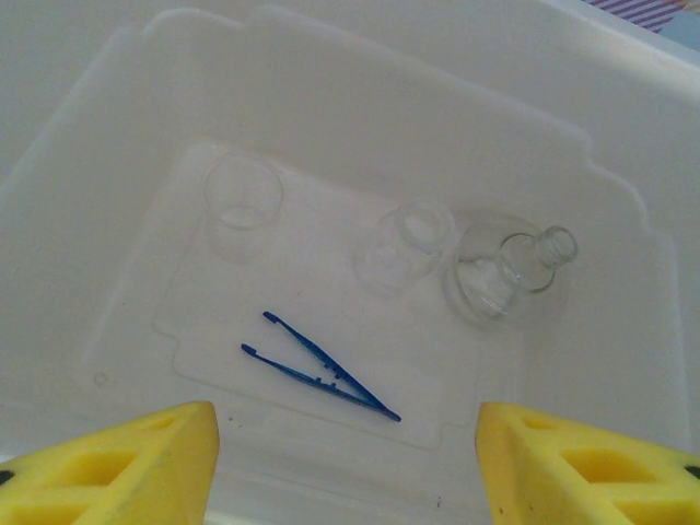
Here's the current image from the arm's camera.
Is the gripper located left or right of the white tub near (613,143) in the camera view?
Left

Looking across the image horizontally, which side of the gripper fingers is the tipped flask near (509,275) on?
Right

quick one: in the image, would the white tub near (613,143) go down or up to get to the tipped flask near (509,275)?
Down

